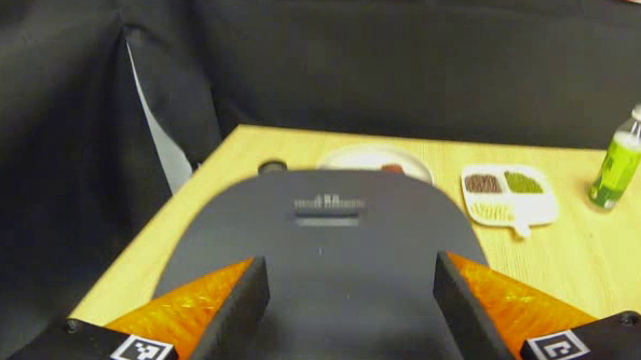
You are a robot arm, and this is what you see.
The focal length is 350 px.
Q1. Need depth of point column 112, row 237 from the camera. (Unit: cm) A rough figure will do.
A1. 94 centimeters

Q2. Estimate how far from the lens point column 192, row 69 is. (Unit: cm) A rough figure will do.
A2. 90 centimeters

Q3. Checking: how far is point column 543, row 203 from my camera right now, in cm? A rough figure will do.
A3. 47 centimeters

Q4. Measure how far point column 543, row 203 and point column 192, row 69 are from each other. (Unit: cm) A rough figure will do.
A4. 93 centimeters

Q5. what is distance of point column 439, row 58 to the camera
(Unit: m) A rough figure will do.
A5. 0.59 meters

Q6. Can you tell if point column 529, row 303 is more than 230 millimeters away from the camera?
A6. No

